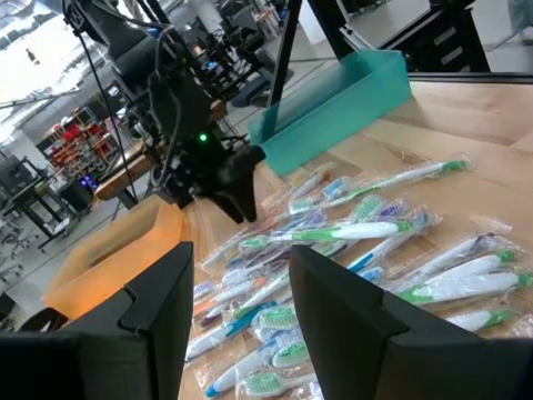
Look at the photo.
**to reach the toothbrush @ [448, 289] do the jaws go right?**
Yes.

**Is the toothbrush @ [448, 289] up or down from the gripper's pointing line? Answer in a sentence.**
In the tool frame, the vertical direction toward the toothbrush @ [448, 289] is down.

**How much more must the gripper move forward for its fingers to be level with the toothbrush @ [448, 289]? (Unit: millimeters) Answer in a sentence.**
The forward offset of the toothbrush @ [448, 289] from the gripper's fingertips along the tool axis is 116mm.

